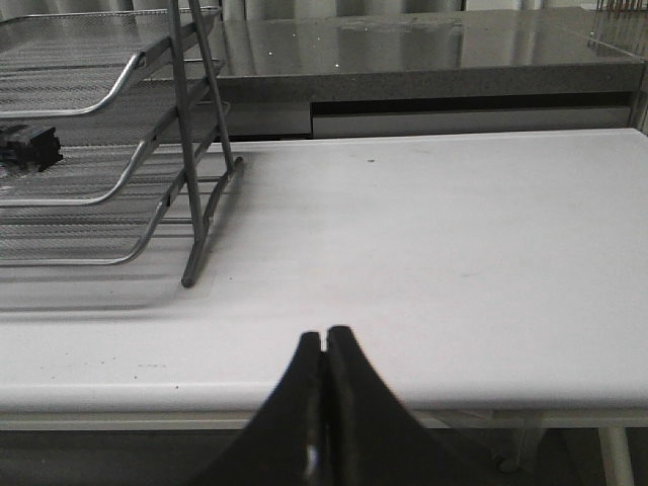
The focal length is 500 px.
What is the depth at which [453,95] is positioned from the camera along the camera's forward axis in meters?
0.696

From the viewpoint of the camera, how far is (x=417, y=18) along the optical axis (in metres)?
1.100

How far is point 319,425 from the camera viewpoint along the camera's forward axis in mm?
77

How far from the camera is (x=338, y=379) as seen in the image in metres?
0.089

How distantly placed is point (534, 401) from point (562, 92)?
20.09 inches

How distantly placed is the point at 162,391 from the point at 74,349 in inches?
3.39

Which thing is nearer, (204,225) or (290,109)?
(204,225)

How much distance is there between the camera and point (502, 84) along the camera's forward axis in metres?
0.687

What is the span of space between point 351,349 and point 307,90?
0.640 m

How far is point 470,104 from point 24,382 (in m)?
0.630

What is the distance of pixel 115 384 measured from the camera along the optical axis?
0.342 m

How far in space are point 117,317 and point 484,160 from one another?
47.2 cm

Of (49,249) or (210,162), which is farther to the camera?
(210,162)

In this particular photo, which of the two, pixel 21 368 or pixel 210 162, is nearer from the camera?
pixel 21 368

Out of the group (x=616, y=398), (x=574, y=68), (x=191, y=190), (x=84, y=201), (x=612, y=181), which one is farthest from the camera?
(x=574, y=68)

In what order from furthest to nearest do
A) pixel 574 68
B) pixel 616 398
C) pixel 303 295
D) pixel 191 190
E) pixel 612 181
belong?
pixel 574 68 → pixel 612 181 → pixel 191 190 → pixel 303 295 → pixel 616 398

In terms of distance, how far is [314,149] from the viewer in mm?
701

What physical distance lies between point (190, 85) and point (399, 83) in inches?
12.24

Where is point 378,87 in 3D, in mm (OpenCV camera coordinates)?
(80, -200, 695)

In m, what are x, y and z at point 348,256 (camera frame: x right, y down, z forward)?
(0.026, 0.024, 0.465)

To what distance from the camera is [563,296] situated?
0.404 meters

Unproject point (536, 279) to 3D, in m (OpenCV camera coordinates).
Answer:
(0.182, 0.041, 0.424)

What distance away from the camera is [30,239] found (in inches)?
19.57
